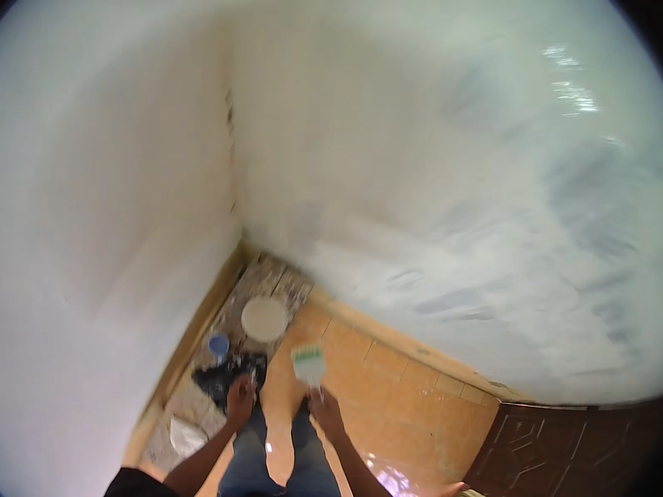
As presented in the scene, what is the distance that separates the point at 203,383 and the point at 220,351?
13.8 centimetres

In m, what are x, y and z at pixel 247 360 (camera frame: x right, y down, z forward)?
(-0.292, 0.395, 0.801)

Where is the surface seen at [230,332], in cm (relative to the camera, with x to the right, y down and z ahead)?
(-36.7, 30.7, 84.1)

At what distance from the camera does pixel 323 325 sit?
142.2 centimetres

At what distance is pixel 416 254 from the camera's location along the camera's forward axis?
0.562 meters

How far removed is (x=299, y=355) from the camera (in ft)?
1.741

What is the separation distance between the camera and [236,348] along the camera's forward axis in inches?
32.26

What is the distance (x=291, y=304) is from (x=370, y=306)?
31.2 cm

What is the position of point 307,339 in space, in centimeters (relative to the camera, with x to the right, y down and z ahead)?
(-12.9, 51.4, 136.9)

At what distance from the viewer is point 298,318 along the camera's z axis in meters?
1.397

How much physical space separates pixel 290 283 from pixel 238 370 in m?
0.383

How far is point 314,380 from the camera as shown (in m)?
0.511

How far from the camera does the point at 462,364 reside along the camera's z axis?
3.715 ft

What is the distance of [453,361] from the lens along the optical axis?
1188mm

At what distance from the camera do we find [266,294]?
0.926 m
